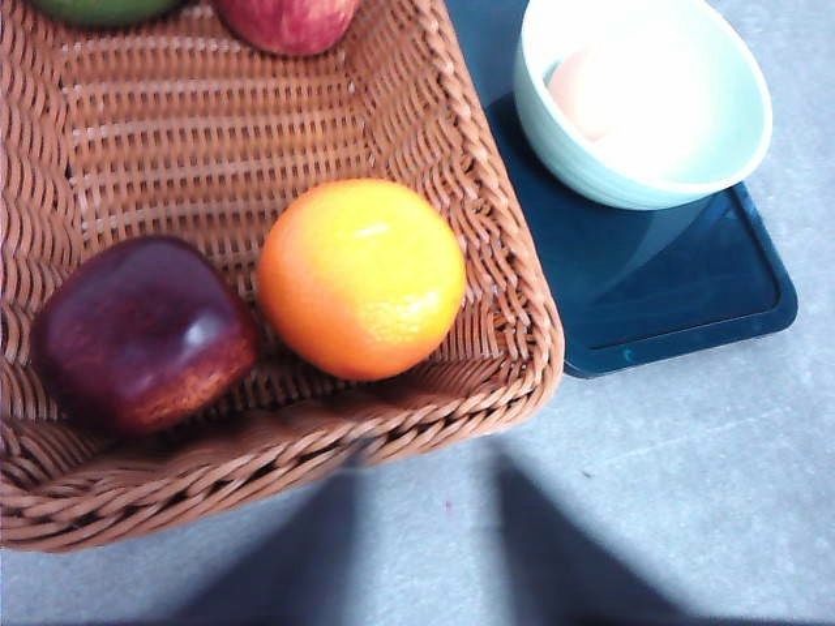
Input: If this photo were flipped top to bottom, would the orange at (x=360, y=266) appear to the right or left of the apple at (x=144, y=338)?
Output: right
Input: If you were aiming the camera, would you swing it right or left to put the apple dead centre?
Output: left
